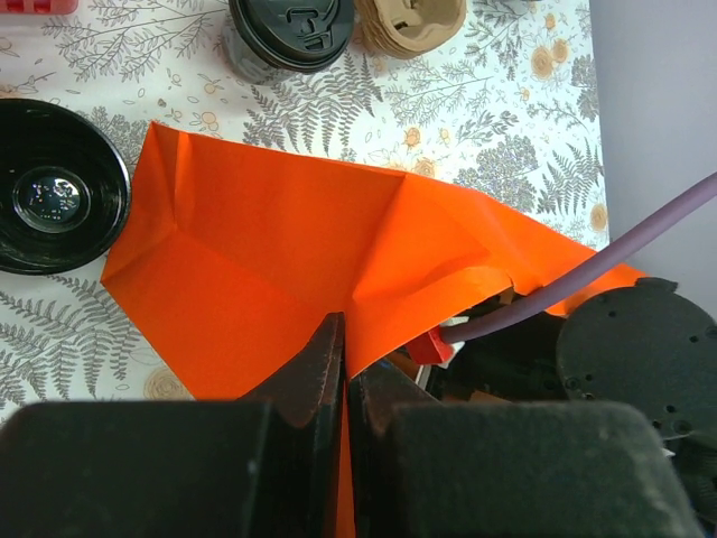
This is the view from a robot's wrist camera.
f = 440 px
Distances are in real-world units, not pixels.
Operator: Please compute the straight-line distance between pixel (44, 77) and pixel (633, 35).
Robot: 69.5 centimeters
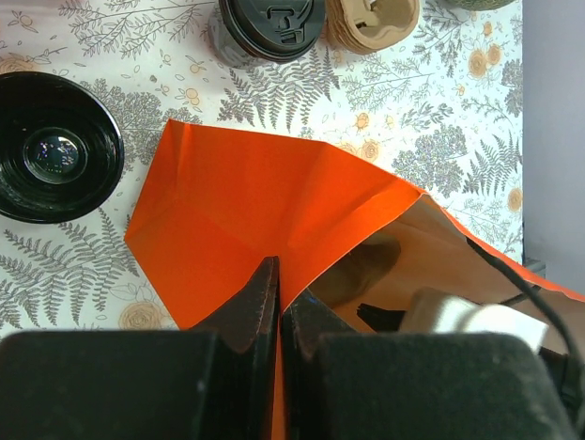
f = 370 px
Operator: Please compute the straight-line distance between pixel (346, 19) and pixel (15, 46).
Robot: 28.7 centimeters
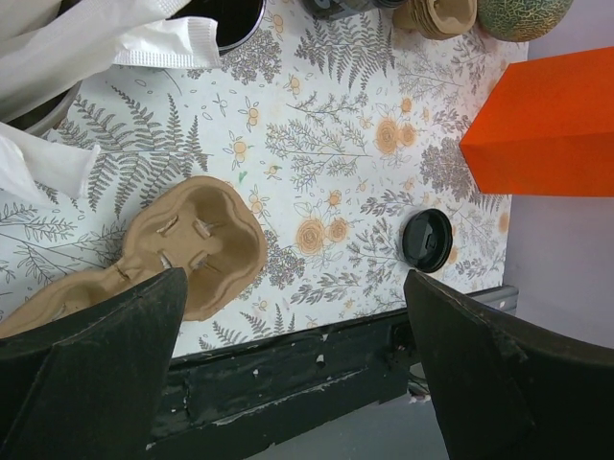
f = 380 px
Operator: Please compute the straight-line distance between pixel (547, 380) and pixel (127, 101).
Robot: 32.0 centimeters
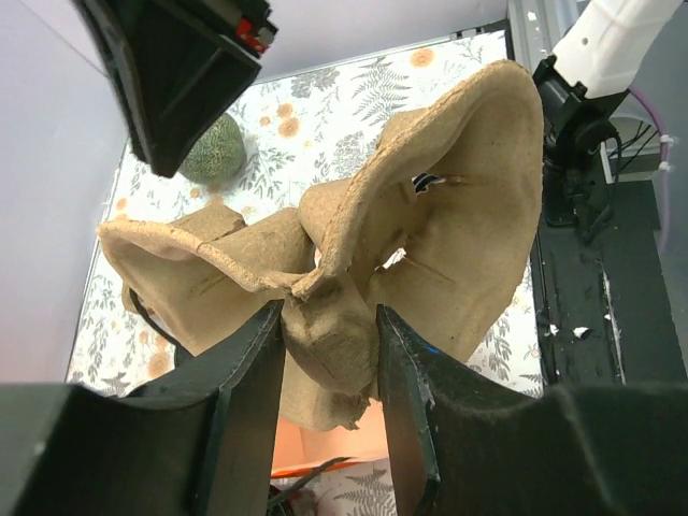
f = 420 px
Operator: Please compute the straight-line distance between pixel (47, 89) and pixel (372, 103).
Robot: 55.7 centimeters
